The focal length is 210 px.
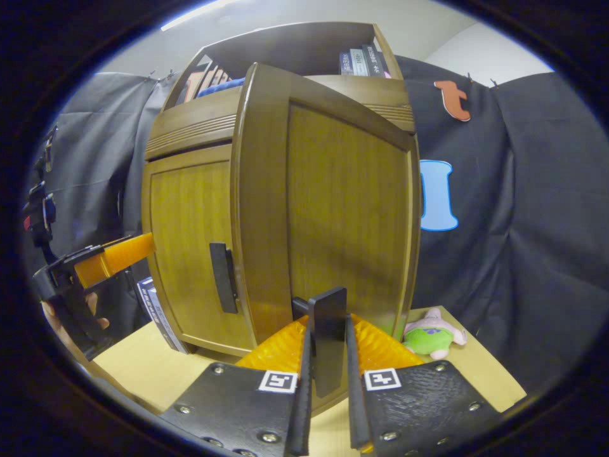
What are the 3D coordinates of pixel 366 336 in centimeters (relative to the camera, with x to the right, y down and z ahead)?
(3.7, 7.7, 10.7)

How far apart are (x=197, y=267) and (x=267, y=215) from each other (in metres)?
0.29

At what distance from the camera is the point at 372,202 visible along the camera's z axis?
24.3 centimetres

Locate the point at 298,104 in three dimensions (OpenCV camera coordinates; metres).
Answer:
(-0.009, -0.133, 0.160)

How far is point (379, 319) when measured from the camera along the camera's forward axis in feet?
0.94

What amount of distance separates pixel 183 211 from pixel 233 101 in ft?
0.84

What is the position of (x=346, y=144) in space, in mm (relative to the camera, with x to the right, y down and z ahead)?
(45, -107, 206)

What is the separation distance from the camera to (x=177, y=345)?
16.56 inches

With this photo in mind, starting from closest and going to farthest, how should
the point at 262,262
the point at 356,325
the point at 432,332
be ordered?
the point at 356,325
the point at 262,262
the point at 432,332

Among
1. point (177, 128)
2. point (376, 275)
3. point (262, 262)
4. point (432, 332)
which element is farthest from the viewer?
point (432, 332)

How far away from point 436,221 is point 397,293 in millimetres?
494

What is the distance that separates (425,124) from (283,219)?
0.81 m

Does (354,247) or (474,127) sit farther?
(474,127)

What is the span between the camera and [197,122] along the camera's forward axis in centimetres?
31.4

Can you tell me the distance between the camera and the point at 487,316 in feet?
2.15

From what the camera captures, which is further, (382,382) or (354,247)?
(354,247)

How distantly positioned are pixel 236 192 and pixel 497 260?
1.08 m

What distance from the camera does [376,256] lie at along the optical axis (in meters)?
0.26

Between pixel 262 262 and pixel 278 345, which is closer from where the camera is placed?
pixel 278 345

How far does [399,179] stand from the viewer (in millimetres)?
273

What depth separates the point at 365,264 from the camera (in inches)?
9.64

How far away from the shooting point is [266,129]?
14.6 cm

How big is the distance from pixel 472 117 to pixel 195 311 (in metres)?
1.30
